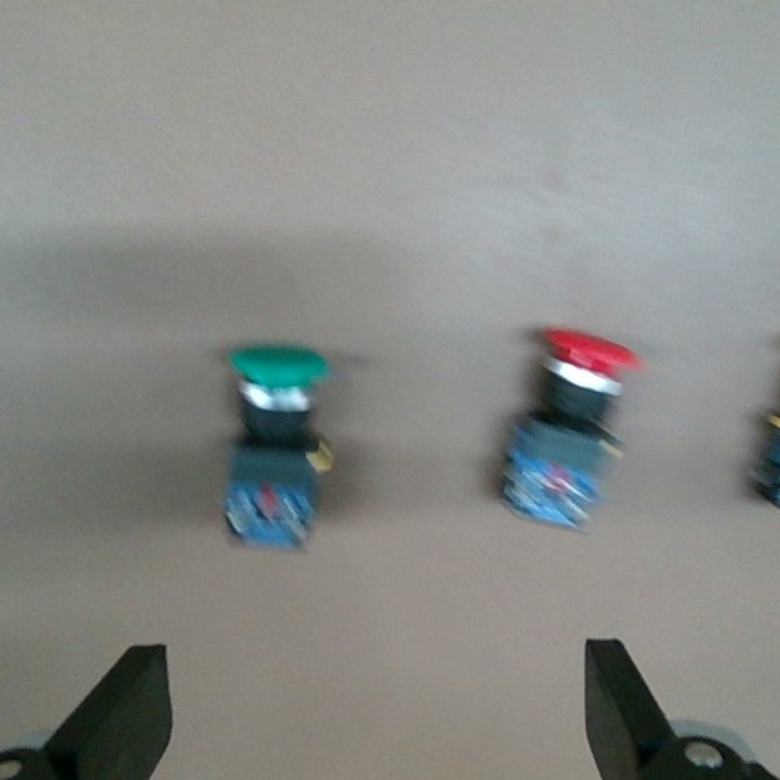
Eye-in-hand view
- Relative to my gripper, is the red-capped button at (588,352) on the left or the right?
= right
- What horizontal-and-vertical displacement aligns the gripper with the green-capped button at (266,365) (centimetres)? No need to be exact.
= left 5, then up 6
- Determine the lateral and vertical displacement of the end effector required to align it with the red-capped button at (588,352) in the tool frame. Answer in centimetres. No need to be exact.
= right 8, then up 6
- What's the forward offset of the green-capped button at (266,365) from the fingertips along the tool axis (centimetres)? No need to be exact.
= 12
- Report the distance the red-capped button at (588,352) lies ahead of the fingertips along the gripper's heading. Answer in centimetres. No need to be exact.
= 12
